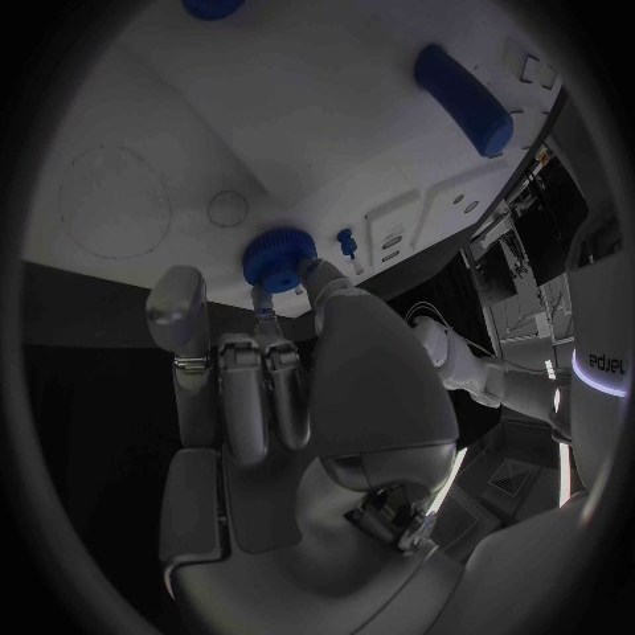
I need the actual distance from pixel (245, 246) to pixel (429, 269), not the on-screen one.
(A) 0.117 meters (B) 0.057 meters (C) 0.239 meters (D) 0.488 meters

(D) 0.488 meters

Work out how much farther pixel (402, 265) lies from the camera than pixel (201, 172) does.
(A) 0.364 meters (B) 0.246 meters

(B) 0.246 meters

Pixel (285, 320) is it farther from camera than pixel (462, 303)?
(A) No (B) Yes

(A) No

If I'm looking through this camera, how far away is pixel (245, 246)?
(A) 0.057 meters (B) 0.120 meters

(B) 0.120 meters

Which is nearer to the camera, would you say: pixel (429, 269) or pixel (463, 262)?
(A) pixel (429, 269) (B) pixel (463, 262)

(A) pixel (429, 269)

How far do you reckon pixel (402, 265) is from pixel (462, 303)?
(A) 0.658 meters (B) 1.224 meters (C) 2.279 meters (D) 4.243 meters

(B) 1.224 meters

How far is pixel (463, 262) to pixel (285, 320)?
(A) 1.566 meters (B) 4.012 meters (C) 2.507 meters

(A) 1.566 meters

